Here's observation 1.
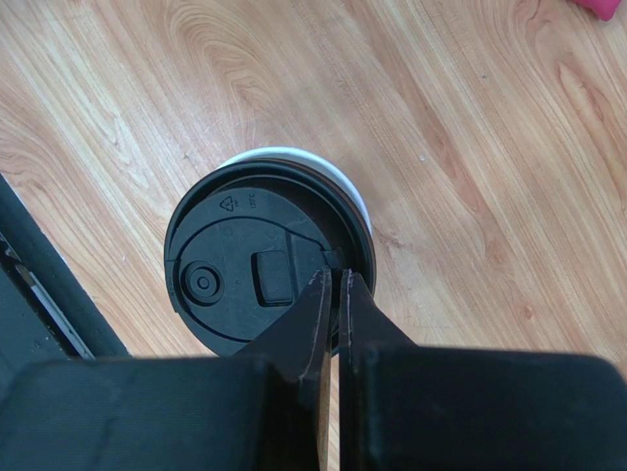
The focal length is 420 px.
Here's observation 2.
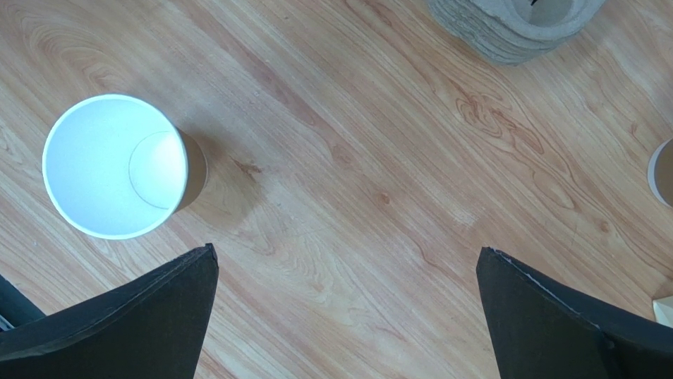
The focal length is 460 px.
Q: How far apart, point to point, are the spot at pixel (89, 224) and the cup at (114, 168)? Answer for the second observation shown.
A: 7.7cm
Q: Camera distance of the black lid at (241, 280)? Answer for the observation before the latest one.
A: 15.9cm
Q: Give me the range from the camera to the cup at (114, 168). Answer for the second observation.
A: 34.9cm
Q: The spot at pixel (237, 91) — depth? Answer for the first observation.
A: 28.0cm
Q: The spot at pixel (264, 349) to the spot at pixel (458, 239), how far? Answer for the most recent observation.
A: 18.4cm
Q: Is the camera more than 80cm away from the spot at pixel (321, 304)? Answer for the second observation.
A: no
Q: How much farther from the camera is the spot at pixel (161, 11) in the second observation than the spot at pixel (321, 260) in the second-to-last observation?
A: 22.0cm
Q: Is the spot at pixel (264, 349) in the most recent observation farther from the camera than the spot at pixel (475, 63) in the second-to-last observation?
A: yes
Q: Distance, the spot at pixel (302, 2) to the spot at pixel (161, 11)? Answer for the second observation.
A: 11.2cm
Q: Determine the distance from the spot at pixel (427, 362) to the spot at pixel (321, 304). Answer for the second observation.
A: 10.1cm
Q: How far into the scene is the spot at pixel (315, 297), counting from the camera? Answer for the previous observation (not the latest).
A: 11.6cm
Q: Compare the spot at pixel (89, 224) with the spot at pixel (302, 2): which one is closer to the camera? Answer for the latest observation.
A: the spot at pixel (89, 224)
